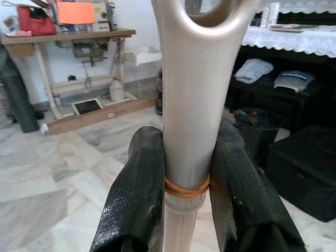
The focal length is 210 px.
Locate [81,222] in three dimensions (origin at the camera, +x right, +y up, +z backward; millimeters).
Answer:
(-425, -457, -993)

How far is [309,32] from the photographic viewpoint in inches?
46.42

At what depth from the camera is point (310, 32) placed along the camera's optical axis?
1.177m

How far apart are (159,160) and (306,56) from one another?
143.8 centimetres

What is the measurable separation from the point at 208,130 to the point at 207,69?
0.071 feet

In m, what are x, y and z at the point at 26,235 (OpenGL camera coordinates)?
(-0.647, -0.490, -0.945)

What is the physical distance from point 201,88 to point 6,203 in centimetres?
139.7

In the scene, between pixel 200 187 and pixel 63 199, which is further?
pixel 63 199

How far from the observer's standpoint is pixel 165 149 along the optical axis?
0.083 metres

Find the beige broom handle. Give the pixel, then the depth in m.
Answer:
(185, 105), 0.068 m

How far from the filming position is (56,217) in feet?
3.325

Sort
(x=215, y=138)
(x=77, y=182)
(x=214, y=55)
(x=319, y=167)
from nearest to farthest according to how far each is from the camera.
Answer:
1. (x=214, y=55)
2. (x=215, y=138)
3. (x=319, y=167)
4. (x=77, y=182)

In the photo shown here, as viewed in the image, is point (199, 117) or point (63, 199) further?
point (63, 199)

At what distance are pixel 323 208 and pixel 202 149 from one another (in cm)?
114.9

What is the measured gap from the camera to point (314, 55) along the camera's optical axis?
1198 millimetres

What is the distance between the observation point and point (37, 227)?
0.976 metres

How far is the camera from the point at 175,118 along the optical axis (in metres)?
0.072

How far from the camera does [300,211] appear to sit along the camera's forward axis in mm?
1031
